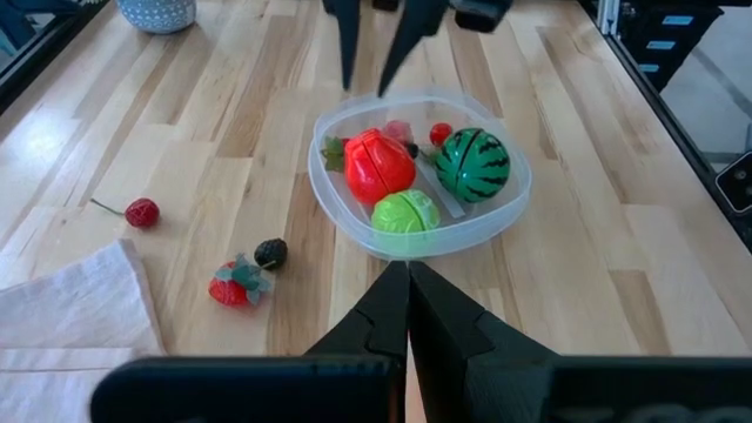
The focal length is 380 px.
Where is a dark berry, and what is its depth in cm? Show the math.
Position in the image: (270, 252)
Opposite edges: (254, 253), (287, 253)
Span in the image = 287 - 254 = 33 px
True span ≈ 2.5 cm
Depth = focal length * true span / span in the image = 380 * 2.5 / 33 = 28.8 cm
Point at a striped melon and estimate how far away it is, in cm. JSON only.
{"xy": [475, 163], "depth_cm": 29.6}
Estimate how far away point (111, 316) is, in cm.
26.8
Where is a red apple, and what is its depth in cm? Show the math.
Position in the image: (378, 167)
Opposite edges: (345, 179), (405, 149)
Span in the image = sqrt((405 - 345)^2 + (179 - 149)^2) = 67 px
True span ≈ 5.5 cm
Depth = focal length * true span / span in the image = 380 * 5.5 / 67 = 31.2 cm
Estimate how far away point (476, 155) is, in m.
0.296
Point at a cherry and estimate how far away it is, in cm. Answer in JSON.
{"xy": [142, 213], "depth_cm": 31.4}
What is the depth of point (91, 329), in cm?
25.9
